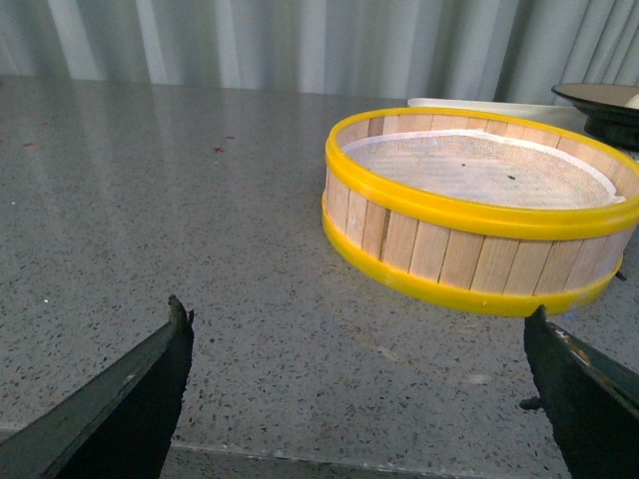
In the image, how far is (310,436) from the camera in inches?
6.28

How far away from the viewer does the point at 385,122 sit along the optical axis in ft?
1.21

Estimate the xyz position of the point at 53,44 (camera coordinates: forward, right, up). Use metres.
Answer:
(0.721, -0.485, 0.368)

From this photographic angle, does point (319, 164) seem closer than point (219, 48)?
Yes

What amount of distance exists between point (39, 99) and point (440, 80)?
68.8 cm

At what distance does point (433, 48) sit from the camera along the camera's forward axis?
696 mm

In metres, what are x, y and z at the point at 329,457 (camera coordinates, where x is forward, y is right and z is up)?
(0.152, 0.004, -0.081)

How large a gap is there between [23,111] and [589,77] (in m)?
0.91

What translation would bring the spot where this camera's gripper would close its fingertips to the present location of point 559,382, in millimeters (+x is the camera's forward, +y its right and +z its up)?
(-16, 43, -8)

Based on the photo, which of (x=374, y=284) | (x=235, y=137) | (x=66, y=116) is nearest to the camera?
(x=374, y=284)

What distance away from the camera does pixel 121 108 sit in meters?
0.61

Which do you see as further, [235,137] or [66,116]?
[66,116]

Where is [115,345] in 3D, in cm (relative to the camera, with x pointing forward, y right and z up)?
(19.6, -10.1, -5.0)

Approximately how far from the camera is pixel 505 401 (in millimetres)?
177

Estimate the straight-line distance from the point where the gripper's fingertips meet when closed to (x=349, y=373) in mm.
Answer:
94

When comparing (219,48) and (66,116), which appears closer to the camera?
(66,116)

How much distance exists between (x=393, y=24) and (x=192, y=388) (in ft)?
2.26

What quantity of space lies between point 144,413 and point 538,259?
20.0 cm

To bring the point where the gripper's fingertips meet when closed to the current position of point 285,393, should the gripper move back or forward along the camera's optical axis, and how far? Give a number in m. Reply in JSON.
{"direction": "forward", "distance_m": 0.075}

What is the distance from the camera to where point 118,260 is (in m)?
0.26

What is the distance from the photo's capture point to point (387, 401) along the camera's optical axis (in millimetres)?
175

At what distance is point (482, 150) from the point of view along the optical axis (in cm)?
37.9

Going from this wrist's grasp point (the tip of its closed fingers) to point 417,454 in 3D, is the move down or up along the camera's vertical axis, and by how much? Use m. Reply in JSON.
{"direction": "down", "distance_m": 0.060}

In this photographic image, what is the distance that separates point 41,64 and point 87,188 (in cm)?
57.8

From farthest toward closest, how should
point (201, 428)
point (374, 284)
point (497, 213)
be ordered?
point (374, 284), point (497, 213), point (201, 428)

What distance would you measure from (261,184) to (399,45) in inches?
18.44

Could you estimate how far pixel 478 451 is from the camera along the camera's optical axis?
156 mm
